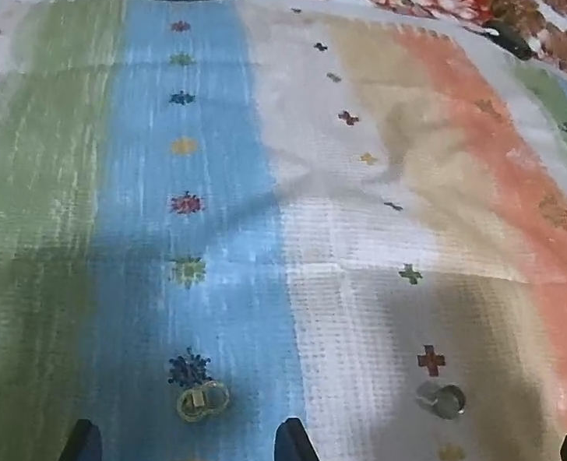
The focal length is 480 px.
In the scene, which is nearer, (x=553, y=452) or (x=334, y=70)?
(x=553, y=452)

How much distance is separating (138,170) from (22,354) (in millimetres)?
151

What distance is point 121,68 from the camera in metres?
0.391

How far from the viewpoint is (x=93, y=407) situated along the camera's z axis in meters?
0.208

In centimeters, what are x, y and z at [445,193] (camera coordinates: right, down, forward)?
(12.9, -3.3, 36.8)

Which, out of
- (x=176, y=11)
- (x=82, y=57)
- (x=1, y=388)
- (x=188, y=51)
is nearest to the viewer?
(x=1, y=388)

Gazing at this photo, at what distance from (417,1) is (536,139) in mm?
302

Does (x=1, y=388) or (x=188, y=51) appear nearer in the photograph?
(x=1, y=388)

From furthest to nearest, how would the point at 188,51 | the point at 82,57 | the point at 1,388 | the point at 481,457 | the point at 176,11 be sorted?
the point at 176,11
the point at 188,51
the point at 82,57
the point at 481,457
the point at 1,388

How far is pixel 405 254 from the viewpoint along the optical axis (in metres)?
0.316

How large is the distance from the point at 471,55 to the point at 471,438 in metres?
0.512

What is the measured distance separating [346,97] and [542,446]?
12.78 inches

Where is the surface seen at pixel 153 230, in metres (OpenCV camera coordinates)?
(-0.079, -0.001, 0.286)

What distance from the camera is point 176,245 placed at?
0.281 metres

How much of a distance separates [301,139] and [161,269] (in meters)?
0.165

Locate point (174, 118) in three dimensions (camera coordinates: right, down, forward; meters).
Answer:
(-0.081, -0.088, 0.358)

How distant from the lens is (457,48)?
1.919 feet

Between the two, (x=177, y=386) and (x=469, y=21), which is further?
(x=469, y=21)

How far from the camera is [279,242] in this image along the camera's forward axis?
11.71 inches

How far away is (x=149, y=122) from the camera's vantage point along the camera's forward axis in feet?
1.150

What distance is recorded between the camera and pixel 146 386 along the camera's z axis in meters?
0.223

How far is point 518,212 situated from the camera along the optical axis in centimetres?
38.5

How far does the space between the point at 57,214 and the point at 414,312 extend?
23.2 cm
